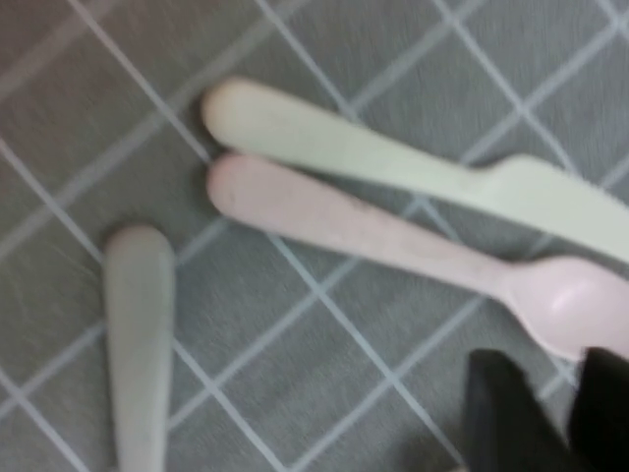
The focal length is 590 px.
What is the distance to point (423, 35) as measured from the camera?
22.5 cm

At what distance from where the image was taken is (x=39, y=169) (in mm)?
213

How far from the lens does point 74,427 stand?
211 millimetres

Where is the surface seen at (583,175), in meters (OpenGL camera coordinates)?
(0.103, 0.026, -0.227)

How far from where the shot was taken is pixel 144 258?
0.21 m

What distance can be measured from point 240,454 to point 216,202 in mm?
91

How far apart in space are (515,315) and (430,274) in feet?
0.11

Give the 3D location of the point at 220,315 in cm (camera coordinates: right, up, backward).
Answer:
(-3.3, -2.6, -21.5)

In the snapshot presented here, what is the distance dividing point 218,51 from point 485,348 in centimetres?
14.6

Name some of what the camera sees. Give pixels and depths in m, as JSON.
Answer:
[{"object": "cream knife", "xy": [393, 163], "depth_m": 0.216}, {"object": "pale pink spoon", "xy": [393, 246], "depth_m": 0.216}]

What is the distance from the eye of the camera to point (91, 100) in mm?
215

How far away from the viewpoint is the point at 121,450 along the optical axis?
0.21m

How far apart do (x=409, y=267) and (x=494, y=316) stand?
0.04 m

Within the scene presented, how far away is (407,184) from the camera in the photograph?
217 millimetres

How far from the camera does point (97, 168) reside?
21.5cm
